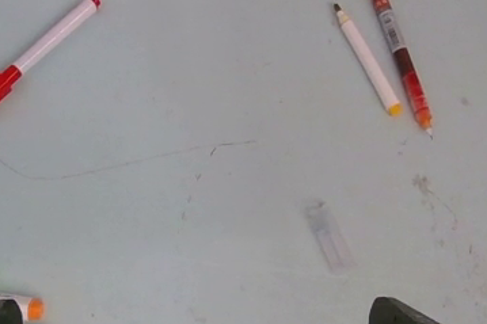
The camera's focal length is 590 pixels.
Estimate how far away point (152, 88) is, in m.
0.373
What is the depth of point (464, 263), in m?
0.370
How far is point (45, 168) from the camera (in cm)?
35.3
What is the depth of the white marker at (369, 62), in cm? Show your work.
Physical size ≈ 8.7 cm
Endpoints: (336, 4), (397, 113)
Size in the image = √((397 - 336)² + (113 - 4)²) = 125 px
Depth = focal length · physical size / size in the image = 590 · 8.7 / 125 = 41.1 cm
